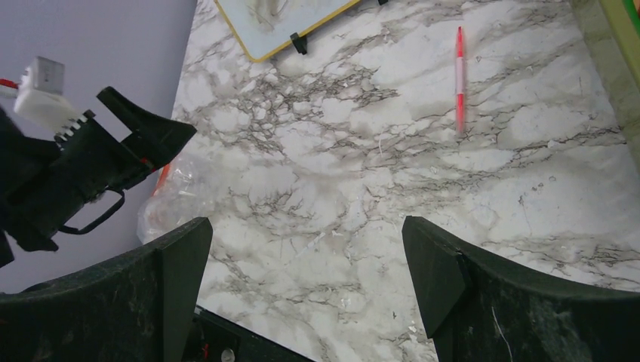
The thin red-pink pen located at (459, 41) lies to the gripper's right.
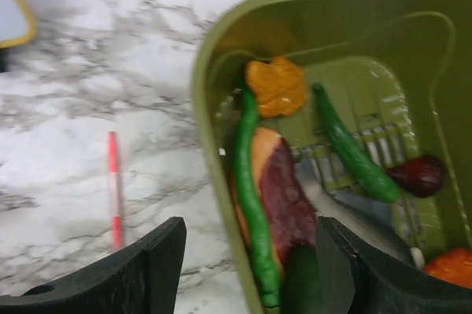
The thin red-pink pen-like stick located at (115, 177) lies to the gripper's left.
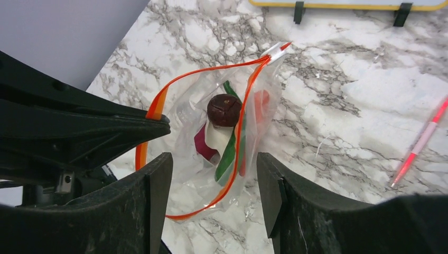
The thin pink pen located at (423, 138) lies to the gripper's right.
